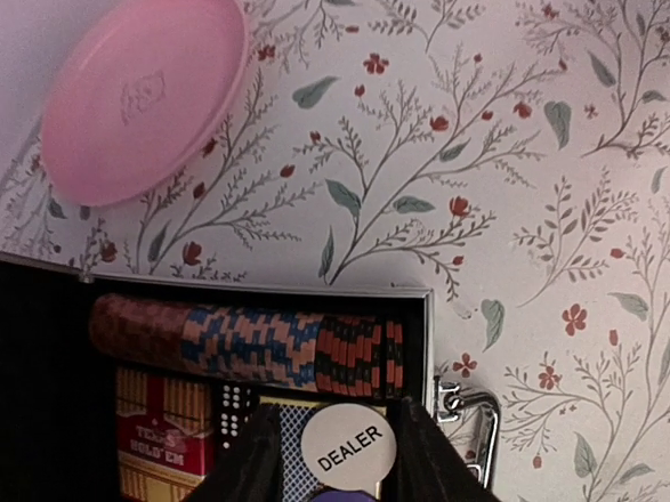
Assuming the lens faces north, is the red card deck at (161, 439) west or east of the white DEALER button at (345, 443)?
west
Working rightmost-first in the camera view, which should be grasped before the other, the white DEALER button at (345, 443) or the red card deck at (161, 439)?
the white DEALER button
